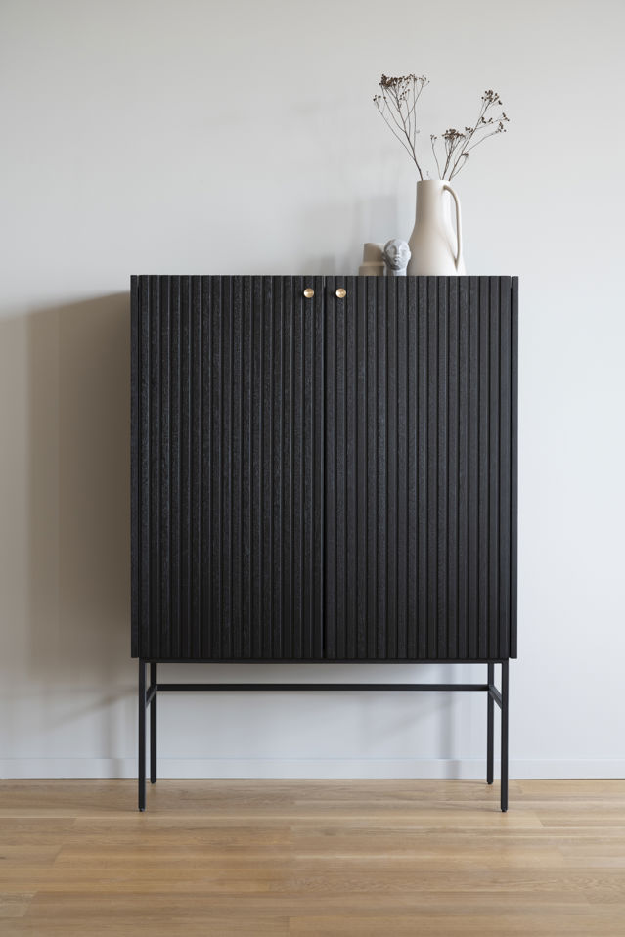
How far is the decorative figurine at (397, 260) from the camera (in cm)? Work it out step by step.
Edges: (397, 239), (397, 276)
Real size ≈ 10.0 cm
Size in the image = 276 − 239 = 37 px
Focal length ≈ 1610 px
Distance from the camera = focal length × real size ÷ size in the image = 1610 × 10.0 ÷ 37 = 435.1 cm
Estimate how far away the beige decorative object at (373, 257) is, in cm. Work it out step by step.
Edges: (372, 242), (372, 276)
Real size ≈ 9.1 cm
Size in the image = 276 − 242 = 34 px
Distance from the camera = focal length × real size ÷ size in the image = 1610 × 9.1 ÷ 34 = 430.9 cm
